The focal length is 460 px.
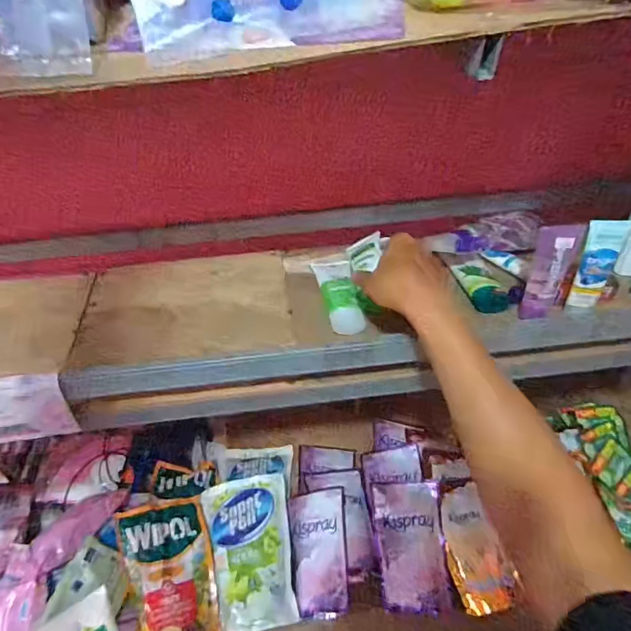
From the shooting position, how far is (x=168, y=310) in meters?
0.67

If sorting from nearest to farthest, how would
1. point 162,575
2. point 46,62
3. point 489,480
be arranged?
point 46,62
point 489,480
point 162,575

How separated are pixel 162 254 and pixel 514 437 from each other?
617mm

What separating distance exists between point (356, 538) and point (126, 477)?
0.46 meters

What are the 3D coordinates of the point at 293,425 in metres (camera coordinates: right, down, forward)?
(-0.051, 0.245, 1.013)

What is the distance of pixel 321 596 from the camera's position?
704 mm

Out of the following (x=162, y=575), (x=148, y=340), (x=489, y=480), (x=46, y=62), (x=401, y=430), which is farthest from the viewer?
(x=401, y=430)

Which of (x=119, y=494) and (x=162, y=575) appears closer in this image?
(x=162, y=575)

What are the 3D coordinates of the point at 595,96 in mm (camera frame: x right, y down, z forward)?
(401, -315, 713)

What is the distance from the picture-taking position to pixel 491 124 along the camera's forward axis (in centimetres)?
77.1

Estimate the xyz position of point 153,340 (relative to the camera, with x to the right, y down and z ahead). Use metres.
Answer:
(-0.225, 0.036, 0.622)

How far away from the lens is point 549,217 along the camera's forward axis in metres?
0.80

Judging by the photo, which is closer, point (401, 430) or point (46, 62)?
point (46, 62)

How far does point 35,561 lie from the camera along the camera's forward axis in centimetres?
68.2

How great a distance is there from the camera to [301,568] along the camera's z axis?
2.435ft

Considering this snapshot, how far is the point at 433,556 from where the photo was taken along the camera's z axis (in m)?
0.76

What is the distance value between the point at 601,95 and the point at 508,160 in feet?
0.46

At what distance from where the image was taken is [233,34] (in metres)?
0.37

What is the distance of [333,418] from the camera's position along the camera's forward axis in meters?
1.02

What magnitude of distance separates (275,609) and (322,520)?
15.4 centimetres

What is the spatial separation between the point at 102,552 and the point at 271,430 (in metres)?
0.40

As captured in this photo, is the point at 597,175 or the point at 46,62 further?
the point at 597,175

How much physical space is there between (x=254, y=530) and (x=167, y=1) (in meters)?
0.71
